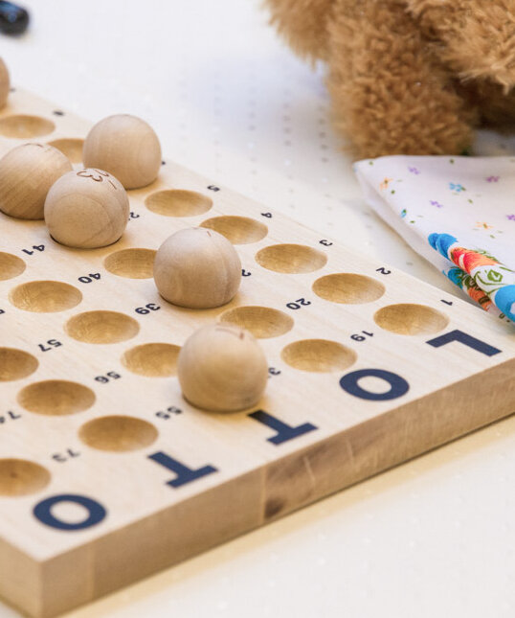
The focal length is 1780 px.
Report the depth value at pixel (x=106, y=274). I need it in centimetres. Digits only.
56.4

Say the depth of the wooden ball at (x=222, y=369). I need it in centimetres. Digits only.
47.9

distance from camera to pixel (x=302, y=21) (centimetres)? Digits only.
70.0

Can you see whether pixel (x=172, y=452) or pixel (x=473, y=4) is farther from the camera?
pixel (x=473, y=4)

I'd like to know the distance between the wooden ball at (x=222, y=369) and pixel (x=106, y=274). I need it in centimetres. Digits only.
9.7

